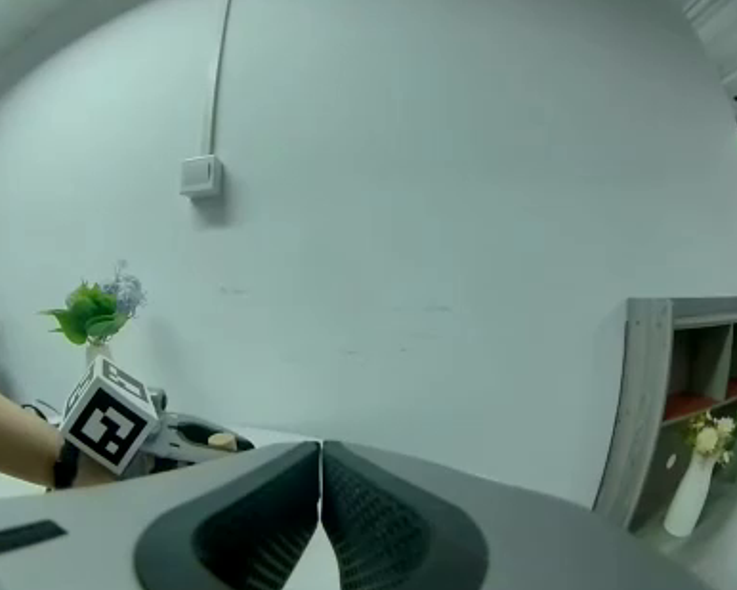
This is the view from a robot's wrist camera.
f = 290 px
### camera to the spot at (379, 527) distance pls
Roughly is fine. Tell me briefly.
It's 7 cm away.

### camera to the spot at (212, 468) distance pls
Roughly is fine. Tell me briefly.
It's 7 cm away.

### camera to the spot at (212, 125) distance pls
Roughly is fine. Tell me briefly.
It's 59 cm away.

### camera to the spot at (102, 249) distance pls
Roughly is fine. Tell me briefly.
It's 59 cm away.

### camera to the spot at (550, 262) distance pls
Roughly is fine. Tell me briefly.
It's 60 cm away.

